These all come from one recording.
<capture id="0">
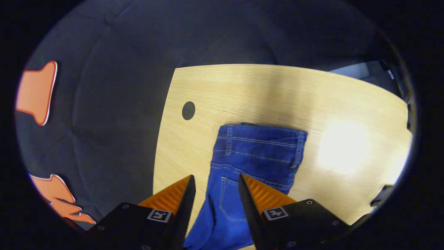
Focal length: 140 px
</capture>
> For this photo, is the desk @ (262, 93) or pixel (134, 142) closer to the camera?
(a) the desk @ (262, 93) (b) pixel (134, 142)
a
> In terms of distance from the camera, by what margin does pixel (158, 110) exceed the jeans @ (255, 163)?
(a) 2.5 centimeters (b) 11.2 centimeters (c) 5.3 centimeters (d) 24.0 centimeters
d
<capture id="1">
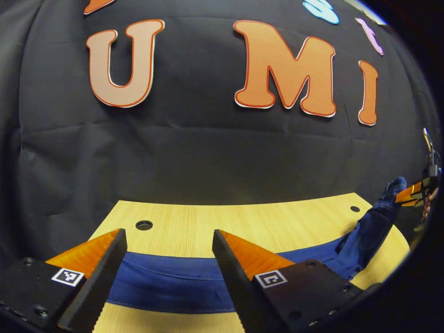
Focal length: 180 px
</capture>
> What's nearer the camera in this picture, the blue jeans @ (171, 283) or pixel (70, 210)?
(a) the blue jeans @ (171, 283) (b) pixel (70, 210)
a
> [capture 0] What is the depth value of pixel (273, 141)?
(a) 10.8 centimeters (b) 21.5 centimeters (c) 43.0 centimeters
b
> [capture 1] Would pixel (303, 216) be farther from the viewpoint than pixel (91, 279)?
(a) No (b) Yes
b
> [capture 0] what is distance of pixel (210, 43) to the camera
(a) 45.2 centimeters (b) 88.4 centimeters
a
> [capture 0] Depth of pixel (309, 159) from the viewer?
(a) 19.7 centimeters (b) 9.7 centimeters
a
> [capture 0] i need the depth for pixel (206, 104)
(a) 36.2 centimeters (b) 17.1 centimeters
a
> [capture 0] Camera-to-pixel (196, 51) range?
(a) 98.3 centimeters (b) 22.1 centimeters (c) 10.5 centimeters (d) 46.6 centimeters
d
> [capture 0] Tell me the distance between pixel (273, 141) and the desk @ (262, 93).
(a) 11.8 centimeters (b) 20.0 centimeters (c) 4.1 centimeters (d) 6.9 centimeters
a
